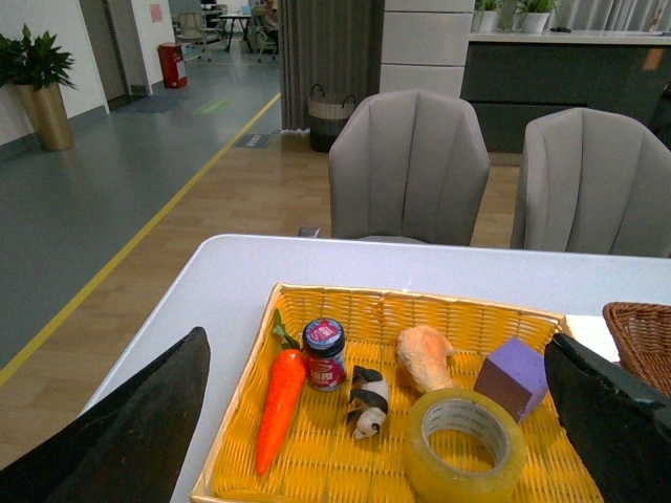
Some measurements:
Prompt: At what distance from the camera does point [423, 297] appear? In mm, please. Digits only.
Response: 538

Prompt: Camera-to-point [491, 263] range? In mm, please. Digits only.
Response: 771

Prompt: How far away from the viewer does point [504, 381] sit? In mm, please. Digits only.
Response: 439

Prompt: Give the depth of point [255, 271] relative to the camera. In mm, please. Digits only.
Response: 735

